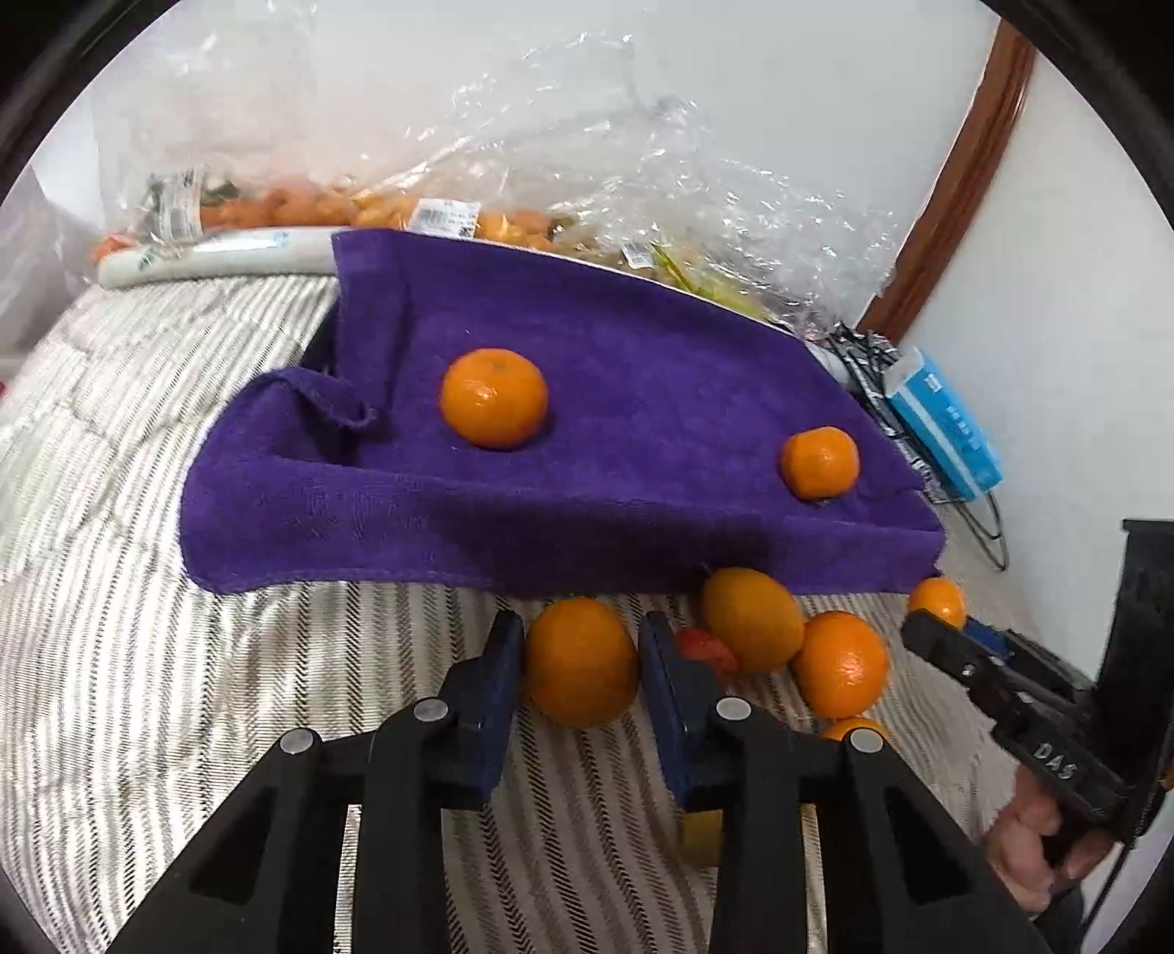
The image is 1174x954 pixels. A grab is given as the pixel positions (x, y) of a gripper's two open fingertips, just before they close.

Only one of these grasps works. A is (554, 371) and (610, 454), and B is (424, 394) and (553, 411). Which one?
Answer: B

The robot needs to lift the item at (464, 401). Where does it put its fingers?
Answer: [[413, 401], [566, 435]]

